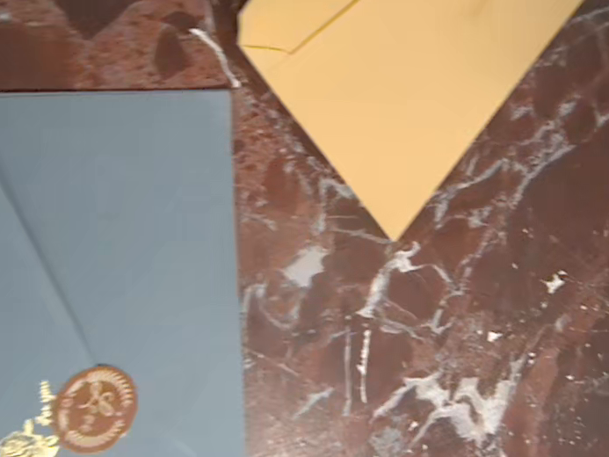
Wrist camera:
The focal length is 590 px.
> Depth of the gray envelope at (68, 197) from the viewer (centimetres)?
The depth is 20.9 centimetres.
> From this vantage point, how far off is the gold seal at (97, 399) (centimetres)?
Around 21.7 centimetres.
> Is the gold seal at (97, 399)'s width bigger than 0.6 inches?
yes
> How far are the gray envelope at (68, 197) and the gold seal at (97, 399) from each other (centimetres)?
It comes to 7.0 centimetres.
